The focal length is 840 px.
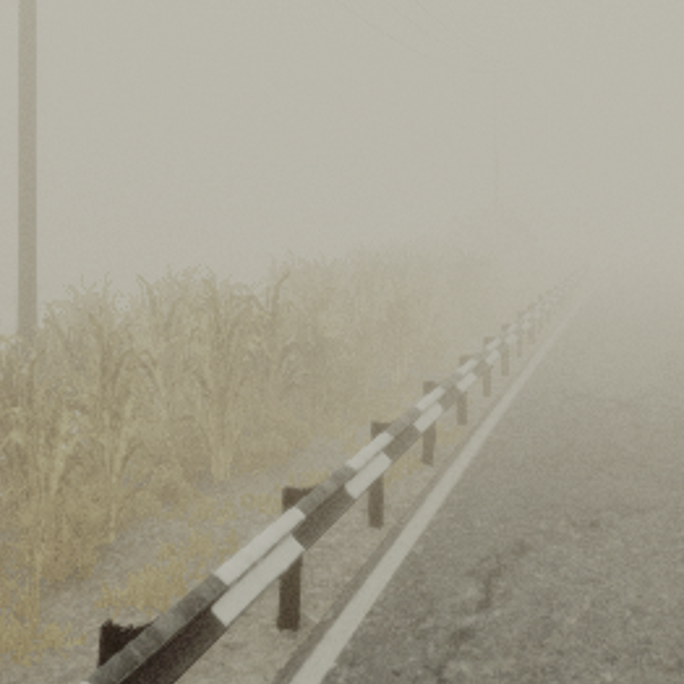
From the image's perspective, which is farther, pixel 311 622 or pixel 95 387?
pixel 95 387

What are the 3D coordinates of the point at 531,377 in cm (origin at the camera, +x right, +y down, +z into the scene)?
(320, 46, 1460)

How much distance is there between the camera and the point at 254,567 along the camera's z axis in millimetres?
4946

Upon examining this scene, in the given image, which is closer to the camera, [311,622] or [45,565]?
[311,622]

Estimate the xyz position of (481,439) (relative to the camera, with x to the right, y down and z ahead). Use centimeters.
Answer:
(167, 106, 1051)

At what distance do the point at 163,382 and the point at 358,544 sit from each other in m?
3.42

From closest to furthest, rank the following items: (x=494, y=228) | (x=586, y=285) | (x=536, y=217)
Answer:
(x=586, y=285), (x=494, y=228), (x=536, y=217)

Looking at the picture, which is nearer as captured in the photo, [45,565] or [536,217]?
[45,565]

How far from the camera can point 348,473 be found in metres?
6.21

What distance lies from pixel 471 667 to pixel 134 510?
3.85 metres

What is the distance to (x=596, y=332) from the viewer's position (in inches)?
797

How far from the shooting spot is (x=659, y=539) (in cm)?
727

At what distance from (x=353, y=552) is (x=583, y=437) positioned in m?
4.25

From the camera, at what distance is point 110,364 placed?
8.00m

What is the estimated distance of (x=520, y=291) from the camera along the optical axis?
29.1 metres

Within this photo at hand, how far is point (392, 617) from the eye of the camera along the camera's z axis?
598 centimetres

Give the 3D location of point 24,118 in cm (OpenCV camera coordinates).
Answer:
(-472, -335, 1198)

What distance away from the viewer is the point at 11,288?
3280 centimetres

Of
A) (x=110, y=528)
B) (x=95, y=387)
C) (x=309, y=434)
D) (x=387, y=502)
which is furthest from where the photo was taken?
(x=309, y=434)

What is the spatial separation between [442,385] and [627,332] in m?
12.3

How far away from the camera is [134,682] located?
12.6 feet
